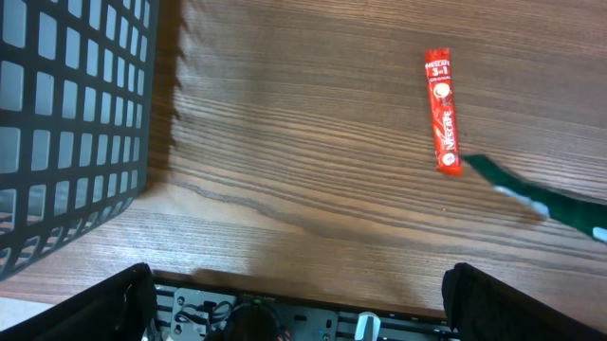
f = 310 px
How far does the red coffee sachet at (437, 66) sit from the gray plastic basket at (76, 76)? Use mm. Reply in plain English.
A string stretched from the gray plastic basket at (76, 76) to the red coffee sachet at (437, 66) would measure 356 mm.
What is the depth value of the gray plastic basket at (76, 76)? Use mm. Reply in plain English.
The z-distance from the camera to the gray plastic basket at (76, 76) is 225 mm.
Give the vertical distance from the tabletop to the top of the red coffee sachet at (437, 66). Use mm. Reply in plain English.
The top of the red coffee sachet at (437, 66) is 17 mm above the tabletop.
